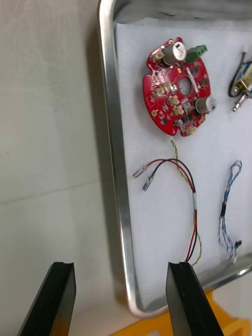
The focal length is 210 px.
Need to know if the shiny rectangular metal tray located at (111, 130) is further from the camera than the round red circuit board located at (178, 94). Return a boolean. False
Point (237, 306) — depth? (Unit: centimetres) 38.8 centimetres, roughly.
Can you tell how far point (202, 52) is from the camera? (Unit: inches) Approximately 8.1 inches.
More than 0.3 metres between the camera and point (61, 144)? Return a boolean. False
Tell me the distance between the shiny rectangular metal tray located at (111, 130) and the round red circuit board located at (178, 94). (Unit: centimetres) Somewhere around 9.0 centimetres.
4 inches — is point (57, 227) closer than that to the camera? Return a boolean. False
